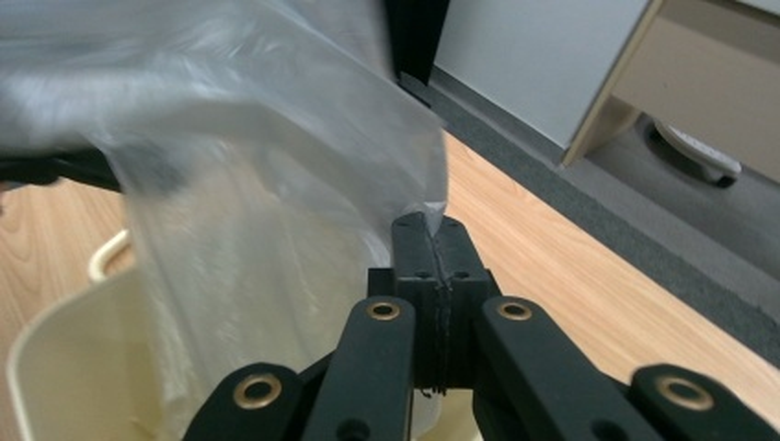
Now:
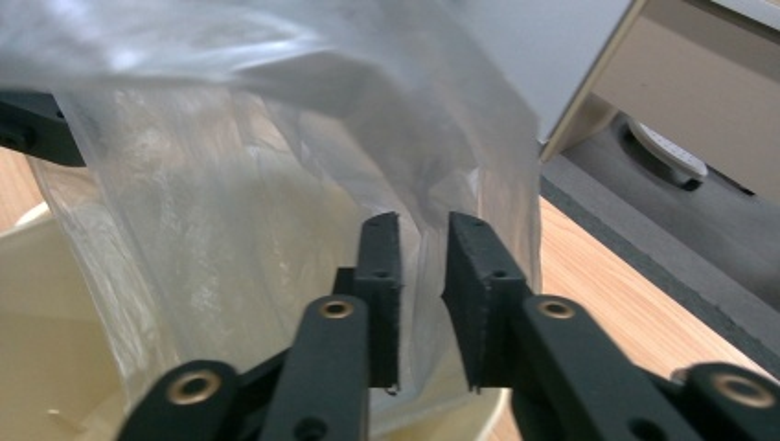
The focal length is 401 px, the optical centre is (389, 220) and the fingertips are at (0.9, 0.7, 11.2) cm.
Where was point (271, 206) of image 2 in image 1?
[295, 244]
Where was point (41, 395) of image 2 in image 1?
[120, 406]
